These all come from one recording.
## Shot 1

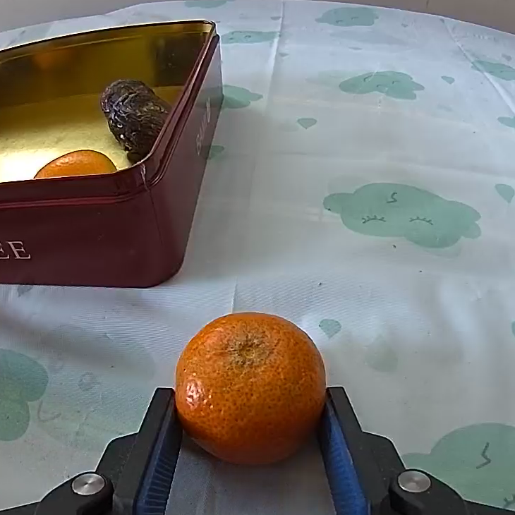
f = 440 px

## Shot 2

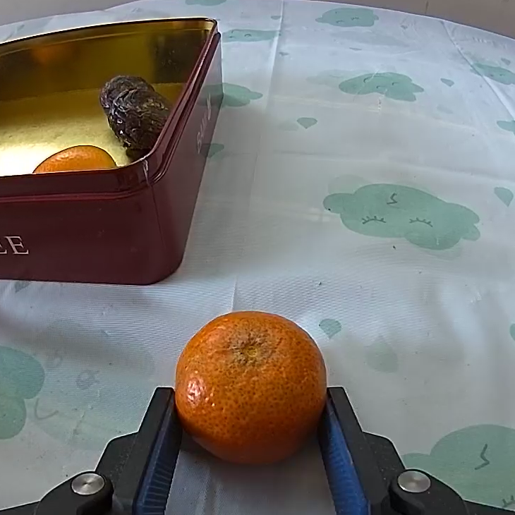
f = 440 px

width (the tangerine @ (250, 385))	1.5 inches
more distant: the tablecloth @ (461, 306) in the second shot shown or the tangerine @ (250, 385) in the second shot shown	the tablecloth
